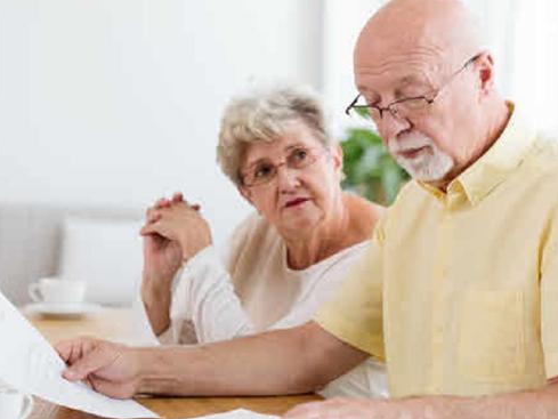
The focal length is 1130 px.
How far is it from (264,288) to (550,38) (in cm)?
152

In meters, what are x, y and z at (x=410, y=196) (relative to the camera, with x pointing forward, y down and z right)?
(1.70, -0.02, 0.20)

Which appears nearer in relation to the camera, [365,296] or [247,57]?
[365,296]

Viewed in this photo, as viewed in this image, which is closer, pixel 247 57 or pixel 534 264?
pixel 534 264

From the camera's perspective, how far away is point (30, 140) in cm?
475

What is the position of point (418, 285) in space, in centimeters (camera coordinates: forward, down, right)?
(162, 11, 20)

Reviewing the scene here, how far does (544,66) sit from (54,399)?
2334 millimetres

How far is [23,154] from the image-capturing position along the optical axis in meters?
4.75

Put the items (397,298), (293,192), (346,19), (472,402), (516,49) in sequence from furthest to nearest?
(346,19), (516,49), (293,192), (397,298), (472,402)

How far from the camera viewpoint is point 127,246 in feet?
14.8

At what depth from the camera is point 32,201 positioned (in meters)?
4.72

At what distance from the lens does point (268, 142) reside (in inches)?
86.0

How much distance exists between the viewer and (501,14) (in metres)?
3.68

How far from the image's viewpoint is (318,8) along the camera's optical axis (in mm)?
5137

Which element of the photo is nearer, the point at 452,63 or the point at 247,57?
the point at 452,63

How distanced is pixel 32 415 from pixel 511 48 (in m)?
2.43

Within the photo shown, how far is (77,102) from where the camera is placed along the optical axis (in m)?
4.79

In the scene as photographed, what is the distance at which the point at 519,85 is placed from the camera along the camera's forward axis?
11.6ft

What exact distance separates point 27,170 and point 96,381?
10.6 ft

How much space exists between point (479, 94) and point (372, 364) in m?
0.60

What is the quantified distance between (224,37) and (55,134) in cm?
86

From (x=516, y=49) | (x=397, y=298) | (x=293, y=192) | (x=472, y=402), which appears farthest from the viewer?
(x=516, y=49)

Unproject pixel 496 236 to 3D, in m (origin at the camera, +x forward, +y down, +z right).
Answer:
(1.47, 0.04, 0.28)
